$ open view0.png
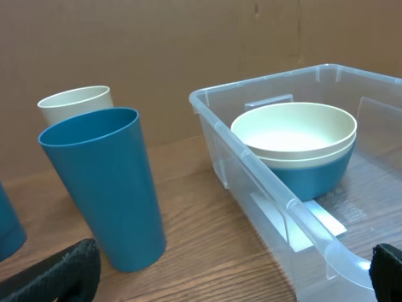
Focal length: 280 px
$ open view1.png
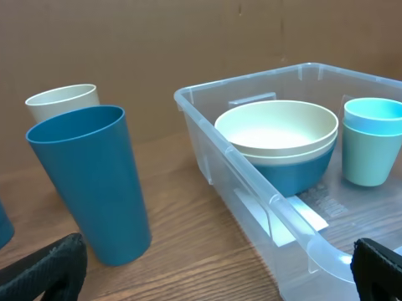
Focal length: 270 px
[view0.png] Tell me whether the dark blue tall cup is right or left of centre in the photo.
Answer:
Left
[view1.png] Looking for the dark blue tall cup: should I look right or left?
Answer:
Left
